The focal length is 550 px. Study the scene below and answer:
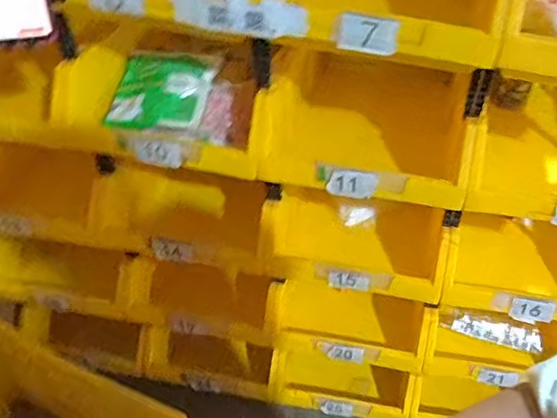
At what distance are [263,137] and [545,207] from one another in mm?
479

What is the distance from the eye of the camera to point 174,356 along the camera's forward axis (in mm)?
1584

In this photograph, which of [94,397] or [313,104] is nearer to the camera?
[313,104]

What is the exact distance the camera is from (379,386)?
1496mm

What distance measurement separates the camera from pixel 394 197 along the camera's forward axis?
0.888 m

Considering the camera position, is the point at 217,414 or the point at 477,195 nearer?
the point at 477,195

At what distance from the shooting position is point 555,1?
708 millimetres

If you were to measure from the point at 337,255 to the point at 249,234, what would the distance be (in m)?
0.209

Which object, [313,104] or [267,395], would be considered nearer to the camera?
[313,104]

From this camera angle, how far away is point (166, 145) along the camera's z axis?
3.102ft

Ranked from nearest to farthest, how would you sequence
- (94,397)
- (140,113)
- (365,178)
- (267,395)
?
(365,178) < (140,113) < (94,397) < (267,395)

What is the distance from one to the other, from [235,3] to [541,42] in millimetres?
395

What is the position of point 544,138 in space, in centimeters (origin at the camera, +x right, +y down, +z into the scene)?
(54.5, -14.4, 105.8)

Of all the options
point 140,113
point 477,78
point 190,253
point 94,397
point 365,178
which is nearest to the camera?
point 477,78

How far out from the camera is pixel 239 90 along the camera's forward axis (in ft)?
3.362

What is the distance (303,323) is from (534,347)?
549mm

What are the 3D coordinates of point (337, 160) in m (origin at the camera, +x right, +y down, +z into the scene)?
(0.117, -0.096, 1.069)

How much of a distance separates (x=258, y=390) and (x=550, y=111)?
969 mm

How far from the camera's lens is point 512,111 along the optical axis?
1099 mm

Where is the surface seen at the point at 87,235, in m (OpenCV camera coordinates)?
(-0.382, 0.050, 1.185)

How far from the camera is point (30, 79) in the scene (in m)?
1.275

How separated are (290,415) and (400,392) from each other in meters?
0.296

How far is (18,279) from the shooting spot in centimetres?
140.8
